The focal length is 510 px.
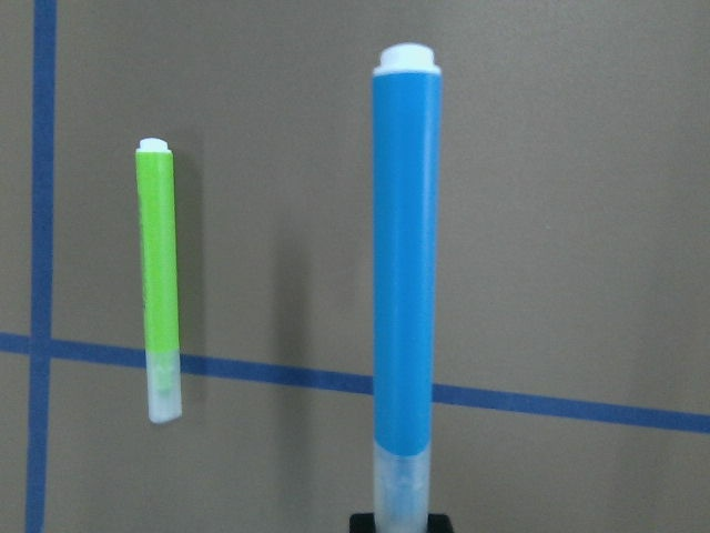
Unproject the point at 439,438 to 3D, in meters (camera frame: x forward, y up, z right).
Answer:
(0.257, -0.087, 0.043)

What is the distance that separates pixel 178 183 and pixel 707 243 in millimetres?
250

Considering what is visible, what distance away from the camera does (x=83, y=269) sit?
0.800 feet

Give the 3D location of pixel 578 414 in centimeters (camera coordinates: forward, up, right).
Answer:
(25.5, -7.5, 11.1)

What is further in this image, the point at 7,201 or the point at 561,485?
the point at 561,485

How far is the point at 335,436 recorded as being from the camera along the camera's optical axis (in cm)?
25.7

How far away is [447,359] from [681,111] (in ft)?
0.511

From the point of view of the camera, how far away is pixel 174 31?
22.7 cm

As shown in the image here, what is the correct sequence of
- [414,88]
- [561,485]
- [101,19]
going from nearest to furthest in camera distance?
[414,88] → [101,19] → [561,485]

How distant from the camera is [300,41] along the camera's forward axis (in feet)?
0.746

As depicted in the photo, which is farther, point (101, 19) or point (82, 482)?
point (82, 482)

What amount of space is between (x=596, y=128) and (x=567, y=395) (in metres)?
0.129

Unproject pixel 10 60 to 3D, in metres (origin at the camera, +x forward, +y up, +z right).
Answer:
(0.230, 0.092, -0.156)

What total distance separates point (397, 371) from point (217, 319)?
14.5 cm

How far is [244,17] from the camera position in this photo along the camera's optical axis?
22.6 centimetres

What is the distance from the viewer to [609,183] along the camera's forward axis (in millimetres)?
236

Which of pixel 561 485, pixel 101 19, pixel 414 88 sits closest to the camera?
pixel 414 88

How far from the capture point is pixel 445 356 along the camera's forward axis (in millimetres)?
250

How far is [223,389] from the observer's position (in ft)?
0.830

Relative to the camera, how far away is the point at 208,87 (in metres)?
0.231

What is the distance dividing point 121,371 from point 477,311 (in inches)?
6.96

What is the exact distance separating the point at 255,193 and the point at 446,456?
16.1cm

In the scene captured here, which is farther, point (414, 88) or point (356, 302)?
point (356, 302)
